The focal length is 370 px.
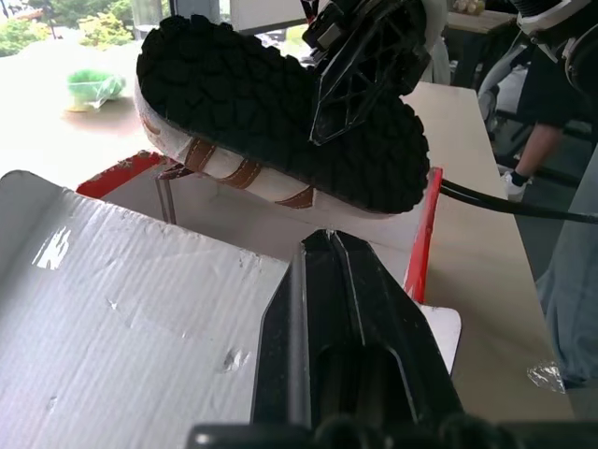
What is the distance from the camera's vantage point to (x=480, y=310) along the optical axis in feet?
0.860

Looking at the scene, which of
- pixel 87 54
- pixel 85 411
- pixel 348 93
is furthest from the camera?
pixel 87 54

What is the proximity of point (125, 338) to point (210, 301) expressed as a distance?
0.034m

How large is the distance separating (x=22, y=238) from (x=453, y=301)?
0.866ft

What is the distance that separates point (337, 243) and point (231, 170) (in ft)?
0.300

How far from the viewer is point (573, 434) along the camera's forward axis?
4.1 cm

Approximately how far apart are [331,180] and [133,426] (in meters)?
0.118

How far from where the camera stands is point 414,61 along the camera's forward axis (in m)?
0.179

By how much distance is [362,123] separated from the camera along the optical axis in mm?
171

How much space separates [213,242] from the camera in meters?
0.159

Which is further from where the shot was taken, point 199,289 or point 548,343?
point 548,343

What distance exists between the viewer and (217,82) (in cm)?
15.1

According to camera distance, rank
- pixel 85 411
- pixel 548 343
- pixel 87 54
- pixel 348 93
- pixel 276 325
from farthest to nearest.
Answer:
1. pixel 87 54
2. pixel 548 343
3. pixel 348 93
4. pixel 85 411
5. pixel 276 325

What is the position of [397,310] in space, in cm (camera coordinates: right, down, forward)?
(1.7, 1.5, 6.3)

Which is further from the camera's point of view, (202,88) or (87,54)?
(87,54)

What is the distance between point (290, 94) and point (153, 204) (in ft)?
0.505

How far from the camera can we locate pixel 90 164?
0.385 meters

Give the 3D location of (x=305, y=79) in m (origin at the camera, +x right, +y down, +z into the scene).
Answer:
(0.003, -0.066, 0.165)

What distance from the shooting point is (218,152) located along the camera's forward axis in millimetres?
153

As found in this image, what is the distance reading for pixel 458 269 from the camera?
0.293 metres

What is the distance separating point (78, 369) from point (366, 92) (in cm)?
15.8

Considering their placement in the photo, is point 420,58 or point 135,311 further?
point 420,58

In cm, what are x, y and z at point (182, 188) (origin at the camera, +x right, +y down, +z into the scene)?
(-9.1, -3.0, 29.2)
